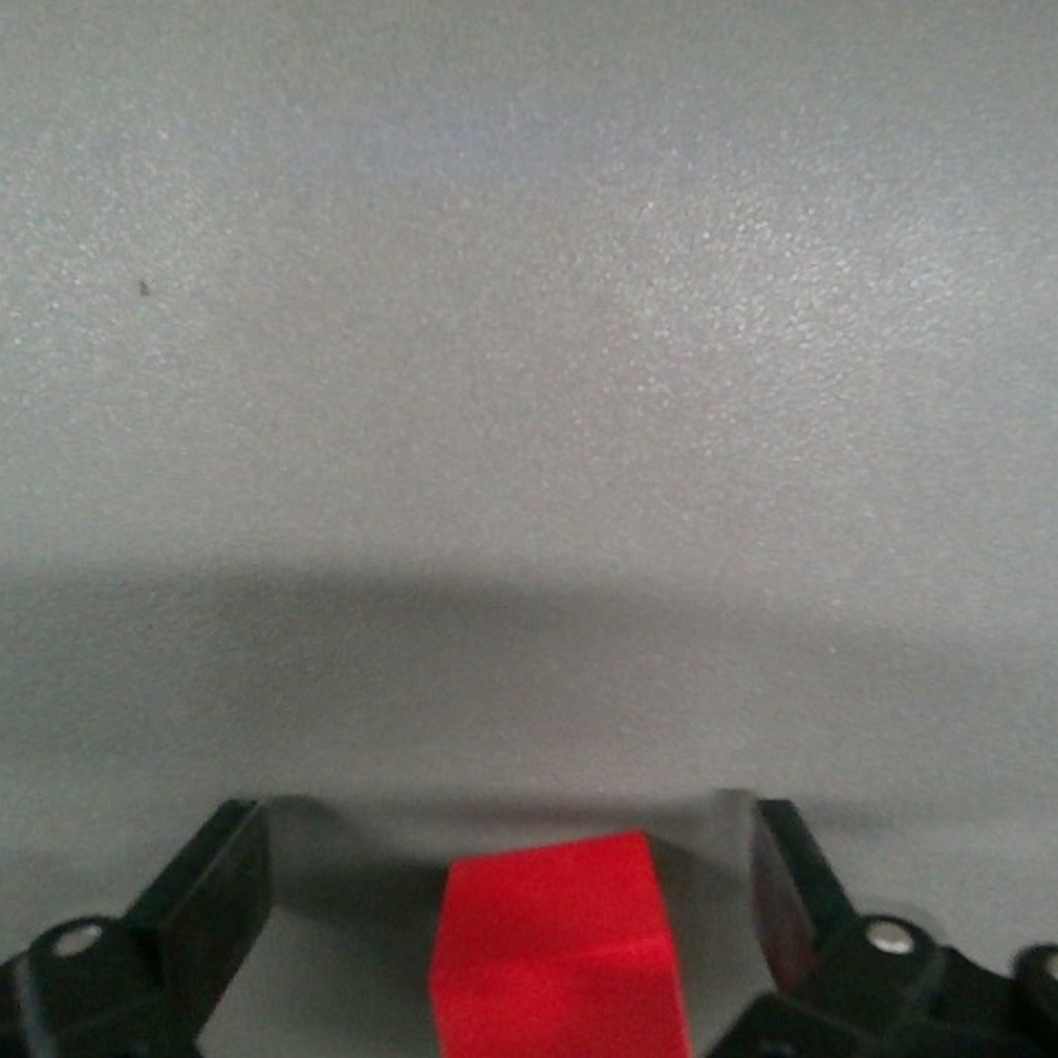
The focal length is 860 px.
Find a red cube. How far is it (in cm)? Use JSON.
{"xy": [554, 946], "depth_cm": 12.6}
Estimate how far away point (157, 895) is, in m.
0.118
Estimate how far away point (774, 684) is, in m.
0.154
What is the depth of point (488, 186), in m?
0.146
